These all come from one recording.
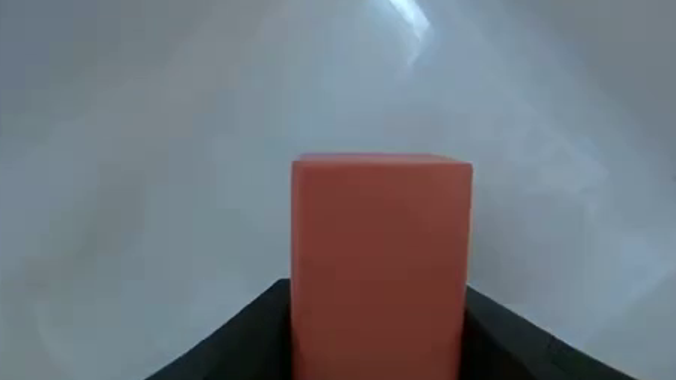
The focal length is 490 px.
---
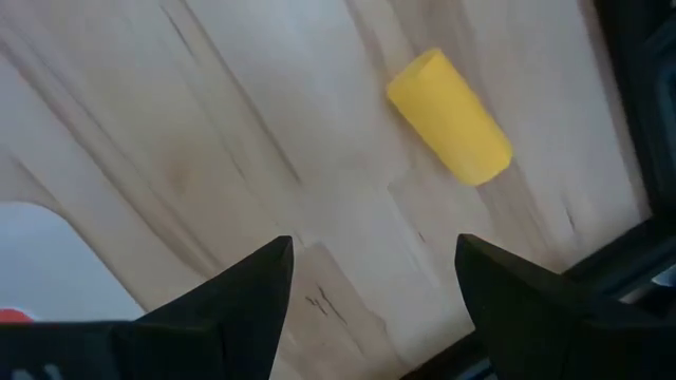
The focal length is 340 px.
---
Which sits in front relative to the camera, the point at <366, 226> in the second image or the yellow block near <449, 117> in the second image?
the yellow block near <449, 117> in the second image
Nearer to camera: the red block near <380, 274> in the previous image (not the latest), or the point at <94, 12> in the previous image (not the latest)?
the red block near <380, 274> in the previous image (not the latest)
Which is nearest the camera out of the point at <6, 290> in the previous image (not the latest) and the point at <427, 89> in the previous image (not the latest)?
the point at <427, 89> in the previous image (not the latest)
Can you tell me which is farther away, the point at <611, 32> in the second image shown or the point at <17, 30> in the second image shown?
the point at <611, 32> in the second image shown
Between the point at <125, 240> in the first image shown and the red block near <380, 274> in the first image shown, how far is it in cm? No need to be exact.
10 centimetres
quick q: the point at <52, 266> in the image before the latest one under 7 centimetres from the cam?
nope
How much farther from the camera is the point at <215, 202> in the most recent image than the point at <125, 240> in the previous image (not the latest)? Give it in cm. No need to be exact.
2 centimetres
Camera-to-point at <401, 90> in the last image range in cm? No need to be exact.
16 centimetres
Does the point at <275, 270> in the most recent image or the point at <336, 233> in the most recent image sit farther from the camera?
the point at <336, 233> in the most recent image
